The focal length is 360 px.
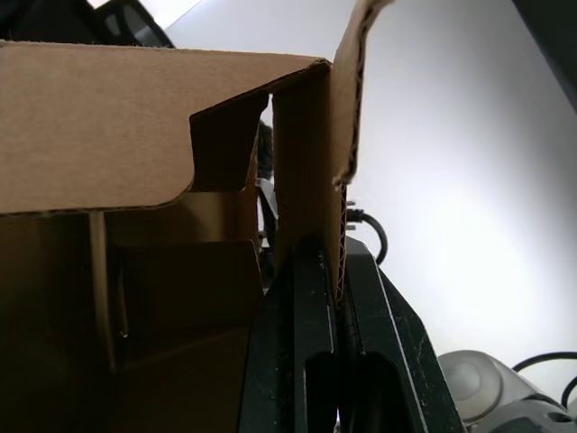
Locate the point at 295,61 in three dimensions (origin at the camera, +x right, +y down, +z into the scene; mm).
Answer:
(1, -31, 72)

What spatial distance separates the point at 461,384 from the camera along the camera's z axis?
0.935 ft

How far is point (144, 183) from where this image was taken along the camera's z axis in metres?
0.062

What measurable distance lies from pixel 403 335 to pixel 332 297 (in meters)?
0.014

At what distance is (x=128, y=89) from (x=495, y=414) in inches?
12.01

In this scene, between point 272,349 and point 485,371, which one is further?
point 485,371

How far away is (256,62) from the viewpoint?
7.0 centimetres

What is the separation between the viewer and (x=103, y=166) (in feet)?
0.201

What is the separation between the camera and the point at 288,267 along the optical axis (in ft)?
0.245

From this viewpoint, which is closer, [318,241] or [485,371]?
[318,241]

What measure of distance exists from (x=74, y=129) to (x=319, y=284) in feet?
0.171

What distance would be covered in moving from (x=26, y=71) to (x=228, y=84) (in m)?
0.034

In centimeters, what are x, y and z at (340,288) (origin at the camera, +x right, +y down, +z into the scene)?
(1.0, 1.4, 7.0)

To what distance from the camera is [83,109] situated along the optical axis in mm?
62

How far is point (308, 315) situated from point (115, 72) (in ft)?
0.183

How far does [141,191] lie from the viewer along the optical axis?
62mm

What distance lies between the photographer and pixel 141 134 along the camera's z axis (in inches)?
2.51

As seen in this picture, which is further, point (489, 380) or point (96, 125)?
point (489, 380)

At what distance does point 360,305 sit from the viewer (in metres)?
0.066

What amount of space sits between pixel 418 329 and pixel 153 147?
5.8cm

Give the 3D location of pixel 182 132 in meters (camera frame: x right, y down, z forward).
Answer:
(-0.020, -0.015, 0.066)
